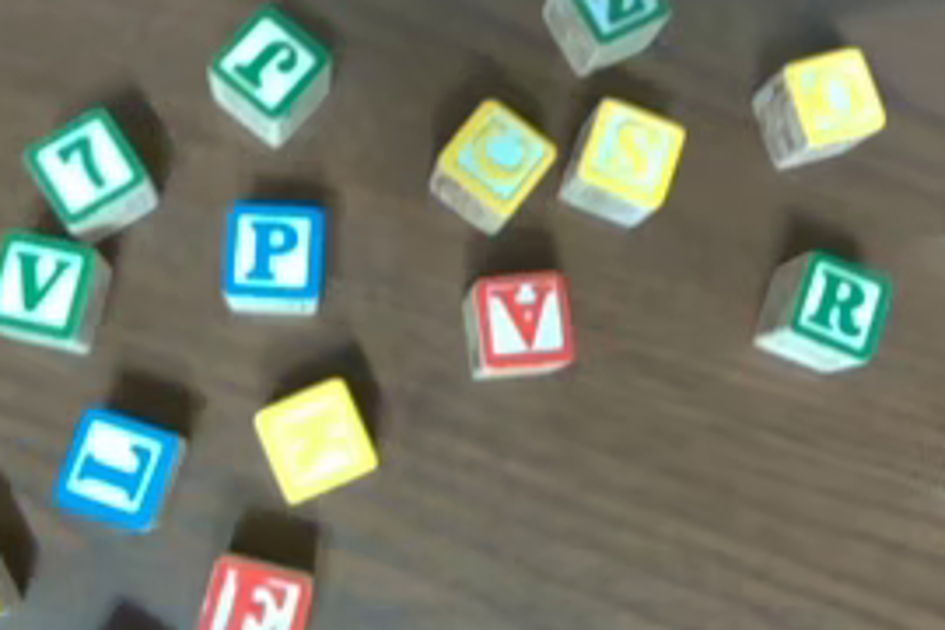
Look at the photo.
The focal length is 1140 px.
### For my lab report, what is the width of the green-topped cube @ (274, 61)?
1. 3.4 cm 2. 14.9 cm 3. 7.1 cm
1

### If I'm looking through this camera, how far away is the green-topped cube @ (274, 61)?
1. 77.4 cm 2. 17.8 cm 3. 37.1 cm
3

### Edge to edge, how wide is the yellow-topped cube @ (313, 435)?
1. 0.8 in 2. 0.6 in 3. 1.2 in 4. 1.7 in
3

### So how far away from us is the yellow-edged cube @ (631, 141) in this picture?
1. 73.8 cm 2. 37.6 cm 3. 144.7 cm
2

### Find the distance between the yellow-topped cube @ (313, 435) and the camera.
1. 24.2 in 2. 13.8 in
2

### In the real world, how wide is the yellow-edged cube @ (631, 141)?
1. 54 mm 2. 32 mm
2

